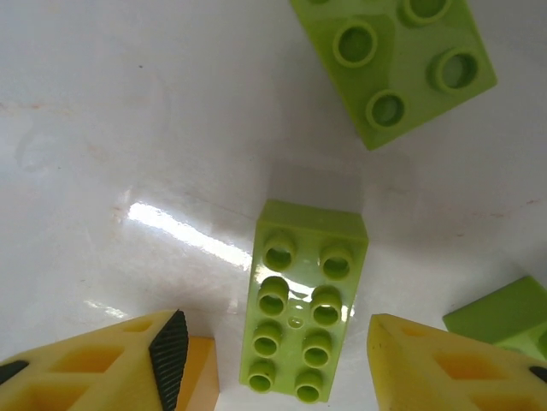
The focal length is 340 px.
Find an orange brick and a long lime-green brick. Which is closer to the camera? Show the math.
Orange brick: at (201, 377), depth ≈ 12.2 cm
Long lime-green brick: at (303, 303), depth ≈ 10.2 cm
Comparison: 10.2 < 12.2
Closer: long lime-green brick
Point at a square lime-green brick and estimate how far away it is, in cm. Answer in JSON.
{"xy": [397, 60], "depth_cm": 7.5}
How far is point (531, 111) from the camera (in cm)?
9.1
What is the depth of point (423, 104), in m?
0.077
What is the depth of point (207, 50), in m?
0.097
